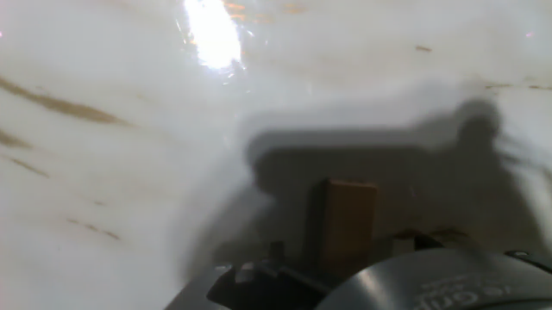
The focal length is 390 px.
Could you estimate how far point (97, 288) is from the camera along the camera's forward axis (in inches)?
8.42

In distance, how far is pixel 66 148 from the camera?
0.200 meters

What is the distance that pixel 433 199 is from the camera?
0.721 feet

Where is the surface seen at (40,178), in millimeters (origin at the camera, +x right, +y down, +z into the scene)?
(-124, 11, 201)

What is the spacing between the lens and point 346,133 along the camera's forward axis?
8.26 inches

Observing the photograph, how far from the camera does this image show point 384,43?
0.203 metres

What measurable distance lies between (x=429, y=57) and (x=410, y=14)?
0.024 m

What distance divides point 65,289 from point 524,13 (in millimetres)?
287

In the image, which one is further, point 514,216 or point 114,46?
point 514,216

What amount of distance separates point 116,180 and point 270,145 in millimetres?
83

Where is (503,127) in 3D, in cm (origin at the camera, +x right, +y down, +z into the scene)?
(12.2, -1.6, 21.6)

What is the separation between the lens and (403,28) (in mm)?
203

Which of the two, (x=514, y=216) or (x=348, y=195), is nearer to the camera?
(x=348, y=195)

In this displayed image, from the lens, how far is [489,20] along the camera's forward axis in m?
0.205

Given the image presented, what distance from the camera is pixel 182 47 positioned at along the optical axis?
0.196 meters

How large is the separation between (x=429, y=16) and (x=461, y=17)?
1.7 cm

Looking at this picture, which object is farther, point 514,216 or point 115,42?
point 514,216

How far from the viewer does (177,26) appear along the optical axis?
7.63 inches

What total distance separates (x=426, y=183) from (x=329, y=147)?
5.9cm

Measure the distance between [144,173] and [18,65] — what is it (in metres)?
0.079

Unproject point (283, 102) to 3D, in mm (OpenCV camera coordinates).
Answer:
(1, -28, 204)
